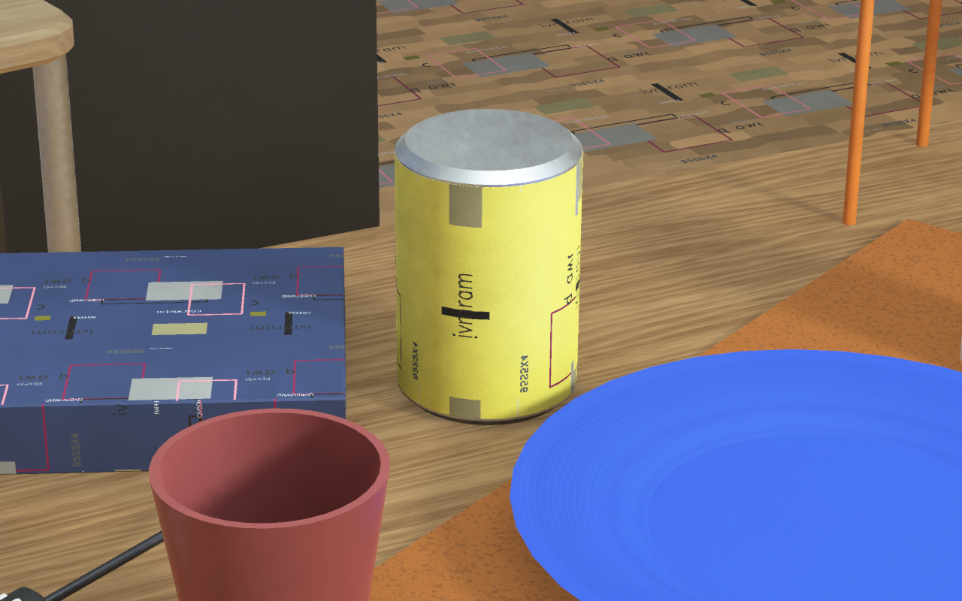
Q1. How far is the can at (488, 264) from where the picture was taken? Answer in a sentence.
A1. The can at (488, 264) sits 34.5in from the camera.

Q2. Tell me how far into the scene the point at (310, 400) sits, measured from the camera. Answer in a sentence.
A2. From the lens, the point at (310, 400) is about 34.1in away.

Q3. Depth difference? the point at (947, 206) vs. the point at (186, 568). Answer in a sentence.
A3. Behind the point at (186, 568), at a greater camera distance, sits the point at (947, 206), by 15.9in.

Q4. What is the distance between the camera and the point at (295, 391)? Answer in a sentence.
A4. From the viewpoint of this photo, the point at (295, 391) is 34.3in away.

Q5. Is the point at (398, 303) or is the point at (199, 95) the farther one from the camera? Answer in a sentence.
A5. Of the point at (398, 303) and the point at (199, 95), the more distant from the viewpoint is the point at (199, 95).

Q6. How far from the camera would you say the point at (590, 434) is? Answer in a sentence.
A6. Measured from the camera, the point at (590, 434) is 34.4in away.

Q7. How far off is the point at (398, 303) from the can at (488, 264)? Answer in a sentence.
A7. The 3D distance between the can at (488, 264) and the point at (398, 303) comes to 2.1in.

